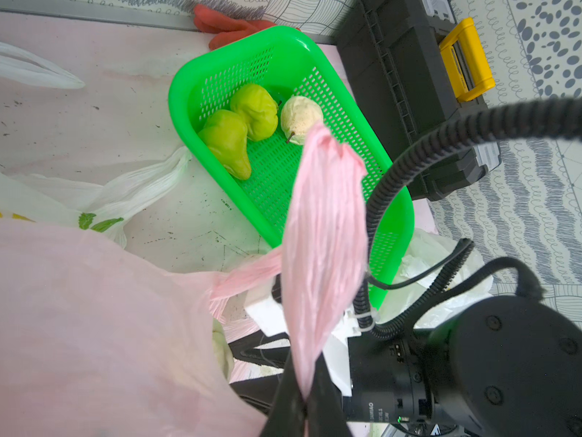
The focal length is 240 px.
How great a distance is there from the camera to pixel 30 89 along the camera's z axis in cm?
27.3

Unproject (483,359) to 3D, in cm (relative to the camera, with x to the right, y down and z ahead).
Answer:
(8.6, 5.9, 10.5)

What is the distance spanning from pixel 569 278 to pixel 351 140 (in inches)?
22.80

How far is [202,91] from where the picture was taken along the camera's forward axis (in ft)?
0.95

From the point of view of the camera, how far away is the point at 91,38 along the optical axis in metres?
0.31

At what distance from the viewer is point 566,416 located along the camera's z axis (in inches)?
3.56

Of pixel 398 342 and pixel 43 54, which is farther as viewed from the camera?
pixel 43 54

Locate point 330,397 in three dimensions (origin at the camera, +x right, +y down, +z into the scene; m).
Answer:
(0.011, 0.045, 0.066)

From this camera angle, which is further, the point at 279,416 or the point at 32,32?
the point at 32,32

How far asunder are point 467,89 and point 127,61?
0.56 meters

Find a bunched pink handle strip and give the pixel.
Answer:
(321, 246)

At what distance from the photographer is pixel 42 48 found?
0.933ft

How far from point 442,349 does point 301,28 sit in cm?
58.5

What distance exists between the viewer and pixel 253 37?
0.31 m

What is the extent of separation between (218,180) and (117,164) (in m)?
0.12

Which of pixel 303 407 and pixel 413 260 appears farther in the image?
pixel 413 260

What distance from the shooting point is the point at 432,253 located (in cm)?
39.1

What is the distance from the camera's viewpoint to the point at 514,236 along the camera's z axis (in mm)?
566
